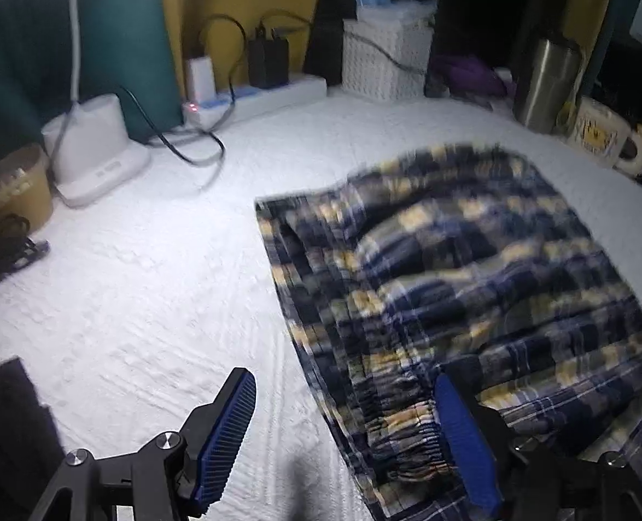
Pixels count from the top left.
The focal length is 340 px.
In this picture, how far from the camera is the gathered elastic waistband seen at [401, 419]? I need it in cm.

Roughly 12.0 cm from the viewpoint.

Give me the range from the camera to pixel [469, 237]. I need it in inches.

Roughly 6.4 in.

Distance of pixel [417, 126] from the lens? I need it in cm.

That's 36.9 cm.

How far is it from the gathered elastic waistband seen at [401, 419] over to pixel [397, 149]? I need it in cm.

About 27.4 cm apart.

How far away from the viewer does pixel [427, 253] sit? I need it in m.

Estimated at 0.156 m.

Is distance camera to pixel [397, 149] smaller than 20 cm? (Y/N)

N

